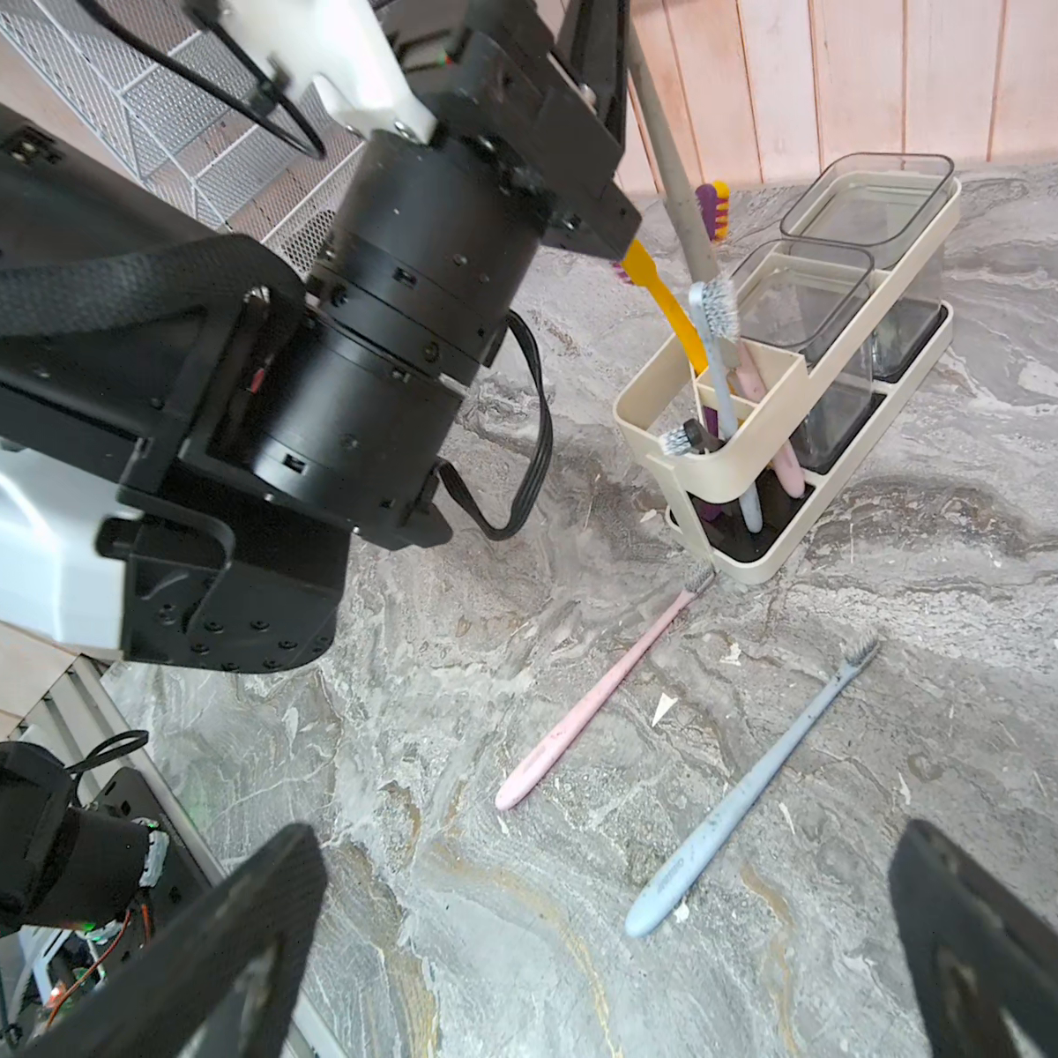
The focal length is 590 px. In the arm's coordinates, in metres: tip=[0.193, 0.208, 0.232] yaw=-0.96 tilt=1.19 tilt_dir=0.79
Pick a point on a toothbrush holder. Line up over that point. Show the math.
Toothbrush holder: at (718, 468)
Spot straight below the gripper: (821, 979)
Offset right in the image ≈ 0.005 m, after correcting for the viewing angle (in raw pixels, the point is left of the landing spot)
Offset up in the image ≈ 0.182 m
Image right, in the arm's axes = (cos(yaw), sin(yaw)) = (cos(-0.96), sin(-0.96)) = (0.574, -0.819)
Image up, in the arm's axes = (-sin(yaw), cos(yaw)) = (0.819, 0.574)
Move = offset right × image right + offset up × image up = 0.005 × (0.574, -0.819) + 0.182 × (0.819, 0.574) = (0.152, 0.100) m
Target = tip + move = (0.193, 0.208) + (0.152, 0.100) = (0.345, 0.308) m
Distance to move = √(0.152² + 0.100²) = 0.182 m
Already lined up (within 0.02 m)? 0.182 ≥ 0.02, so no
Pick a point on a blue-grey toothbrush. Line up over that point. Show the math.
Blue-grey toothbrush: at (759, 777)
Spot straight below the gripper: (821, 979)
Offset right in the image ≈ -0.013 m
Offset up in the image ≈ 0.077 m
Image right, in the arm's axes = (cos(yaw), sin(yaw)) = (cos(-0.96), sin(-0.96)) = (0.574, -0.819)
Image up, in the arm's axes = (-sin(yaw), cos(yaw)) = (0.819, 0.574)
Move = offset right × image right + offset up × image up = -0.013 × (0.574, -0.819) + 0.077 × (0.819, 0.574) = (0.056, 0.055) m
Target = tip + move = (0.193, 0.208) + (0.056, 0.055) = (0.249, 0.263) m
Distance to move = √(0.056² + 0.055²) = 0.078 m
Already lined up (within 0.02 m)? 0.078 ≥ 0.02, so no
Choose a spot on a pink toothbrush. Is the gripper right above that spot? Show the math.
Pink toothbrush: at (593, 698)
Spot straight below the gripper: (821, 979)
Offset right in the image ≈ -0.106 m
Offset up in the image ≈ 0.131 m
Image right, in the arm's axes = (cos(yaw), sin(yaw)) = (cos(-0.96), sin(-0.96)) = (0.574, -0.819)
Image up, in the arm's axes = (-sin(yaw), cos(yaw)) = (0.819, 0.574)
Move = offset right × image right + offset up × image up = -0.106 × (0.574, -0.819) + 0.131 × (0.819, 0.574) = (0.046, 0.162) m
Target = tip + move = (0.193, 0.208) + (0.046, 0.162) = (0.239, 0.370) m
Distance to move = √(0.046² + 0.162²) = 0.168 m
Lined up (within 0.02 m)? 0.168 ≥ 0.02, so no
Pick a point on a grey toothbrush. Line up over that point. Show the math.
Grey toothbrush: at (725, 393)
Spot straight below the gripper: (821, 979)
Offset right in the image ≈ 0.016 m, after correcting for the viewing angle (in raw pixels, the point is left of the landing spot)
Offset up in the image ≈ 0.213 m
Image right, in the arm's axes = (cos(yaw), sin(yaw)) = (cos(-0.96), sin(-0.96)) = (0.574, -0.819)
Image up, in the arm's axes = (-sin(yaw), cos(yaw)) = (0.819, 0.574)
Move = offset right × image right + offset up × image up = 0.016 × (0.574, -0.819) + 0.213 × (0.819, 0.574) = (0.184, 0.109) m
Target = tip + move = (0.193, 0.208) + (0.184, 0.109) = (0.377, 0.317) m
Distance to move = √(0.184² + 0.109²) = 0.214 m
Already lined up (within 0.02 m)? 0.214 ≥ 0.02, so no
